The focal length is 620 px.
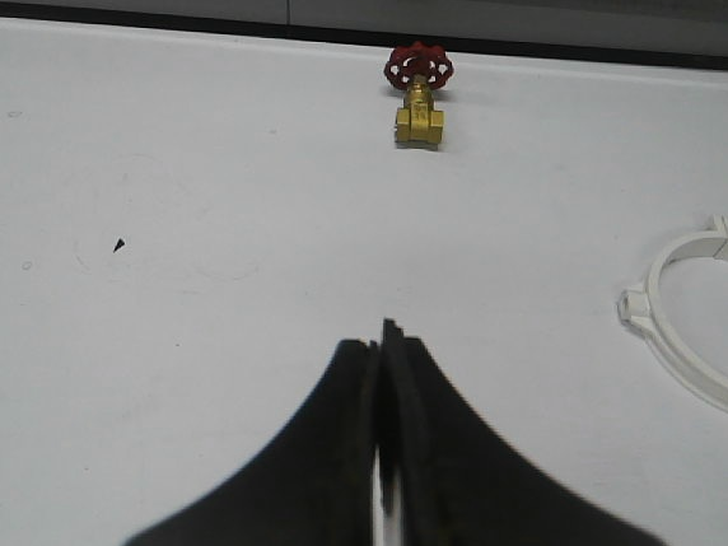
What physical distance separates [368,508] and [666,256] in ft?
1.202

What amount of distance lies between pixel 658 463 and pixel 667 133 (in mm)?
271

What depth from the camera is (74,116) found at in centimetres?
45.0

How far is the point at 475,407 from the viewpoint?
0.341 meters

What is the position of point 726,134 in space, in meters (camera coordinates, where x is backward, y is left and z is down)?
(-0.483, -0.284, -0.109)

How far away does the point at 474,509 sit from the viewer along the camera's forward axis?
66 mm

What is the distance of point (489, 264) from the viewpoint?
39.7 centimetres

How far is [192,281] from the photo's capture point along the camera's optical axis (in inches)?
14.79

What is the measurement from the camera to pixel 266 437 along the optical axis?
324mm

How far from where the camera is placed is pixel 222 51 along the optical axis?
1.660 ft

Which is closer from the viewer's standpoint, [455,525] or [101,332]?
[455,525]

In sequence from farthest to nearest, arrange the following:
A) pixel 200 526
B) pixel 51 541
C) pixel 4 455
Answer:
1. pixel 4 455
2. pixel 51 541
3. pixel 200 526

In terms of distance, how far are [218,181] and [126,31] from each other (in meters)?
0.190

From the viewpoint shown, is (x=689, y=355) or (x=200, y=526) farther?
(x=689, y=355)

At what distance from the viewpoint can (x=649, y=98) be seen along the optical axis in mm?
502

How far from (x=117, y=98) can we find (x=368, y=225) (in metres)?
0.217

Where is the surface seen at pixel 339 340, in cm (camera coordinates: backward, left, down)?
(-35.6, 1.4, 3.8)

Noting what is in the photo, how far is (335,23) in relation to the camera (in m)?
0.521

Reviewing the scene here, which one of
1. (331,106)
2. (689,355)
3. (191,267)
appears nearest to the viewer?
(689,355)

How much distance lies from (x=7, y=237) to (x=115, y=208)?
63mm

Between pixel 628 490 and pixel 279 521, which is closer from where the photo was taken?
pixel 279 521

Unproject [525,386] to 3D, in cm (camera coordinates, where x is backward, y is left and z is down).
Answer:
(-34.9, -8.9, 6.2)

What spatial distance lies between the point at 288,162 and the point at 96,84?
0.165m
